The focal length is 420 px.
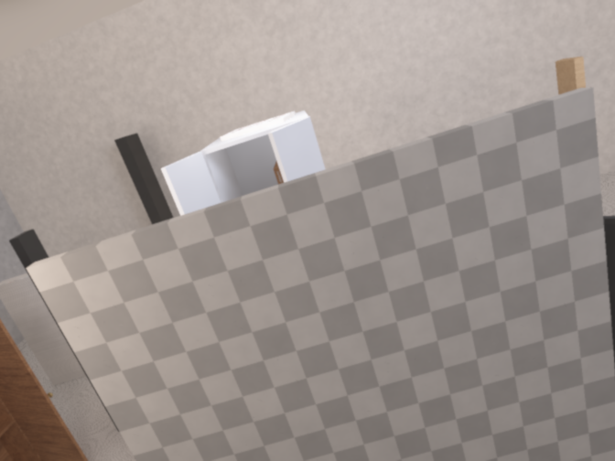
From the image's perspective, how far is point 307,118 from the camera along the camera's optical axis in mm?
1054

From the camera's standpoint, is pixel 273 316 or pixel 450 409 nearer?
pixel 273 316

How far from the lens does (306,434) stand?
0.63 meters

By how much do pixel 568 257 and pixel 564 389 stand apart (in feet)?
0.71

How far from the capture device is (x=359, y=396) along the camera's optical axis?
61.6 cm

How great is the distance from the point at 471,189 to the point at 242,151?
998 millimetres

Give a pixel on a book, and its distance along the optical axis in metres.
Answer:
(258, 126), 1.162 metres

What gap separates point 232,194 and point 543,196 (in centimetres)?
92.3

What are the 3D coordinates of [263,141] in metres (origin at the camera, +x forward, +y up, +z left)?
(1.394, 0.302, 0.154)

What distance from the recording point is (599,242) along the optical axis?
0.56m

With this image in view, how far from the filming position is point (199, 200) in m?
1.06

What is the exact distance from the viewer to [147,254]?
1.717 feet

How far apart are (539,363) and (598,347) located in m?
0.09

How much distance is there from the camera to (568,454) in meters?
0.68

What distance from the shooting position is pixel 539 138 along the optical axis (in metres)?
0.51

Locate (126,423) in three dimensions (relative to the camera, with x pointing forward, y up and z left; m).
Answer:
(0.603, -0.286, 0.269)
